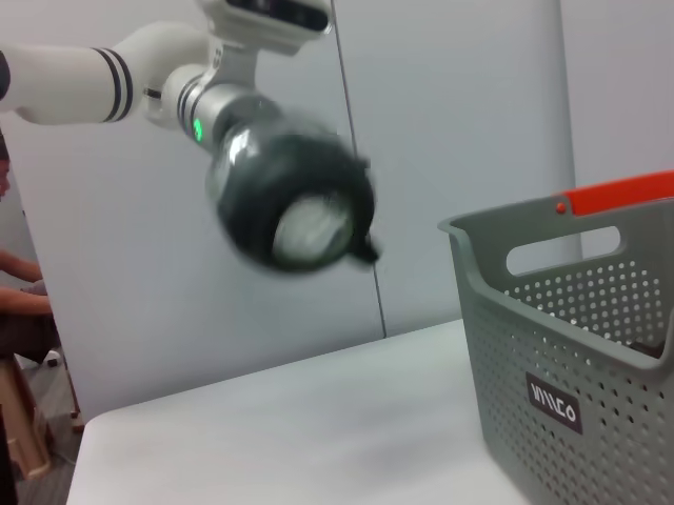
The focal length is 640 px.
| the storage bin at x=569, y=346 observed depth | 34.8 cm |
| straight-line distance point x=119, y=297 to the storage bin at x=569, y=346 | 57.2 cm |
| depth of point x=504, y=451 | 47.7 cm |
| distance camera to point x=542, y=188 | 88.3 cm |
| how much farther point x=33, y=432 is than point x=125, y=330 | 131.5 cm |
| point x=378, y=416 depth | 62.4 cm |
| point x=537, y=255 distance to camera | 90.0 cm |
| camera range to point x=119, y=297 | 76.6 cm |
